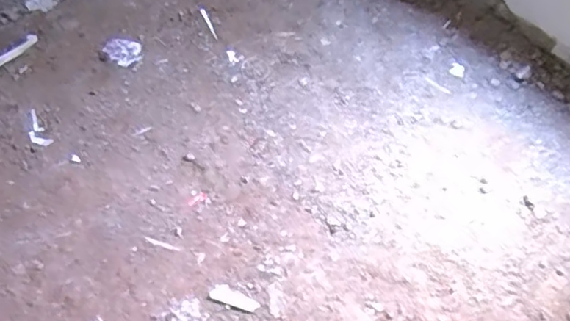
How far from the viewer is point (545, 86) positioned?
1.751 meters

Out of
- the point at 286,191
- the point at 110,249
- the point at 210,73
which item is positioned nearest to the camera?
the point at 110,249

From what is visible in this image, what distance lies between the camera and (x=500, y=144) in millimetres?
1696

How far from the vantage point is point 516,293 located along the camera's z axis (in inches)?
58.09

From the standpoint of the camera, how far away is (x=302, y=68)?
1.770 m

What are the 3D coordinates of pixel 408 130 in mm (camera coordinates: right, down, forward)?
(337, -83, 1694)

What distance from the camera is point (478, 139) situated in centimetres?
169.5

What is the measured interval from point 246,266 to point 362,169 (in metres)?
0.427

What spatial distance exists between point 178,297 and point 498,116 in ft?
3.350

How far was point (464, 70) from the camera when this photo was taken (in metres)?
1.792

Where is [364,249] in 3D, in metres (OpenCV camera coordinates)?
(0.193, 0.219, 1.483)

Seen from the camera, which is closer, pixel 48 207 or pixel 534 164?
pixel 48 207

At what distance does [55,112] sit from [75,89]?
0.310 feet

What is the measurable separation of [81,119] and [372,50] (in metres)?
0.879

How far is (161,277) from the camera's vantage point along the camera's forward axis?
1.375 metres

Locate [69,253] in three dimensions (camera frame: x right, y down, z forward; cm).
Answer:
(-52.5, 22.8, 138.1)

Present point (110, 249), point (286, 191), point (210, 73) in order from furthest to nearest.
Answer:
point (210, 73)
point (286, 191)
point (110, 249)

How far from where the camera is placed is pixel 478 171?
1.654 meters

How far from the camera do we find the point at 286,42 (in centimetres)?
180.4

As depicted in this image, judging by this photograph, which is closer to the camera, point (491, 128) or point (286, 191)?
point (286, 191)

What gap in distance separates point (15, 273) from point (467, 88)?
132.4 cm

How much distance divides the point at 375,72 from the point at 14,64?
1034 mm

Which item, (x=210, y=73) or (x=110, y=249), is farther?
(x=210, y=73)
